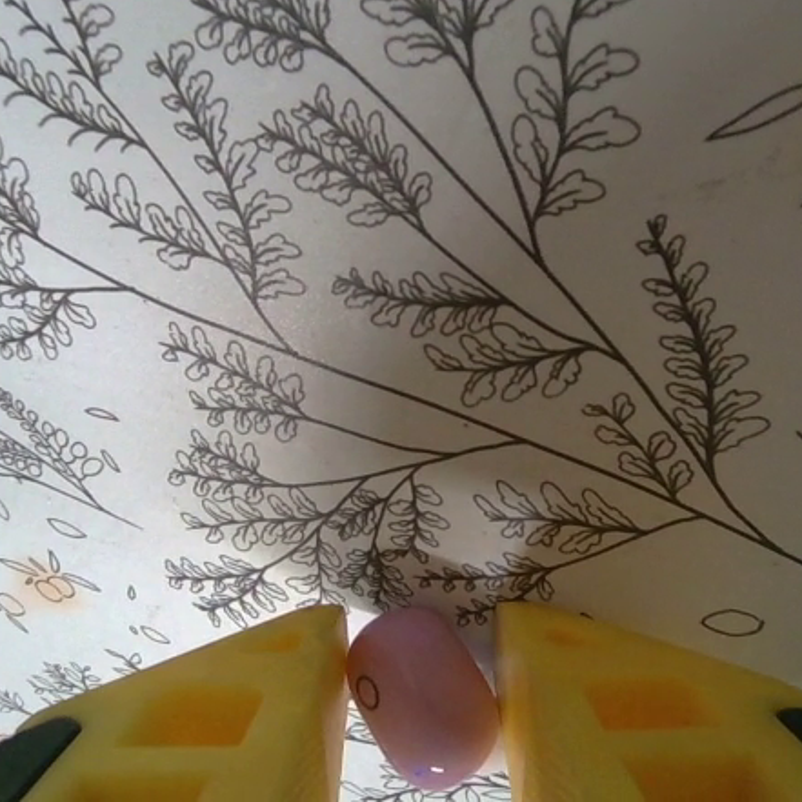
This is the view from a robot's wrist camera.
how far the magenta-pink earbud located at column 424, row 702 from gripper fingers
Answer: 0.009m.
